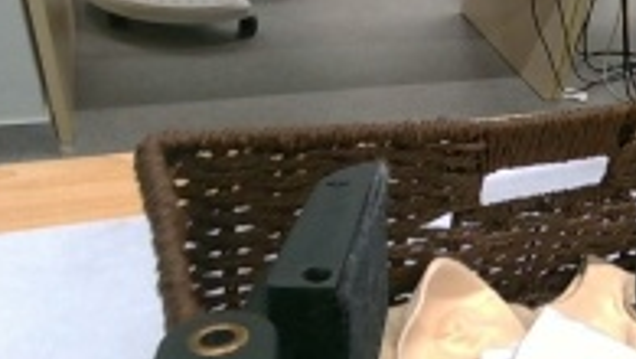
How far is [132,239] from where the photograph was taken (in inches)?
16.42

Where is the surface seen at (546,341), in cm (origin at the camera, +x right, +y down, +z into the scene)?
(10.1, 7.1, 30.1)

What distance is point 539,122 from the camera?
0.326m

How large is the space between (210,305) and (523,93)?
5.405 ft

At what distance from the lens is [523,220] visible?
0.352 metres

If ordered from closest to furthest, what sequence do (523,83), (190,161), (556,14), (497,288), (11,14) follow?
(190,161) < (497,288) < (11,14) < (556,14) < (523,83)

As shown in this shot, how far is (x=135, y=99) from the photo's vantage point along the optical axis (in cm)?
174.0

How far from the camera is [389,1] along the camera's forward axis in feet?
7.522

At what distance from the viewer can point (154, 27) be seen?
2.047 m

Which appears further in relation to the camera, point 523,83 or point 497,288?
point 523,83

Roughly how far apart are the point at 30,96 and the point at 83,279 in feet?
3.959

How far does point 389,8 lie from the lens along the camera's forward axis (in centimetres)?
225.8

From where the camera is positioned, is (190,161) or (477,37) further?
(477,37)

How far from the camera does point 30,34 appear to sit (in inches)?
56.32

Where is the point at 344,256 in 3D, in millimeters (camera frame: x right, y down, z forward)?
(3, 8, 79)

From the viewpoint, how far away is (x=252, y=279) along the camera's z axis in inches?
13.00

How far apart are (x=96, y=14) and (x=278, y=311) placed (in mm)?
2151

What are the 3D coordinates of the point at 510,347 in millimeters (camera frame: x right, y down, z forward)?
(91, 80, 325)

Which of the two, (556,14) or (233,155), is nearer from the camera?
(233,155)

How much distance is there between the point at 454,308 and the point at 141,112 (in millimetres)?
1446

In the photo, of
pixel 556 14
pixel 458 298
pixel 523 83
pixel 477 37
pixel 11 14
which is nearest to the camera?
pixel 458 298

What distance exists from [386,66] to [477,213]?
1616 mm

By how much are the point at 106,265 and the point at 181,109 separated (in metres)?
1.338
